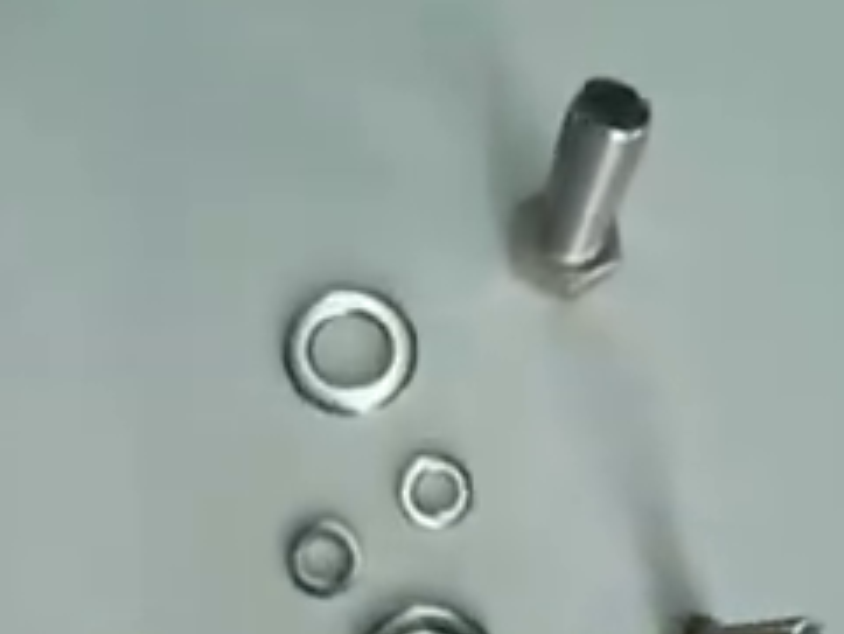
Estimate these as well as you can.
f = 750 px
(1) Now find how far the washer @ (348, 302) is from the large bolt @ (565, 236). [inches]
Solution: 2.5
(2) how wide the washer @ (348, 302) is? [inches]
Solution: 1.4
